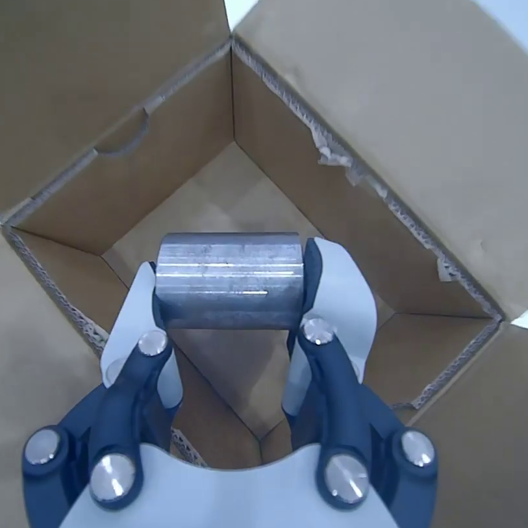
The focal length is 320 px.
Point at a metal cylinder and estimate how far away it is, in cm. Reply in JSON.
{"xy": [212, 279], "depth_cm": 10.9}
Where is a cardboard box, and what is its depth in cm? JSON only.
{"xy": [79, 91], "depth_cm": 19.4}
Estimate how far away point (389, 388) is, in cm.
25.5
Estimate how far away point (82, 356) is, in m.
0.209
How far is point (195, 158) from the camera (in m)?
0.358
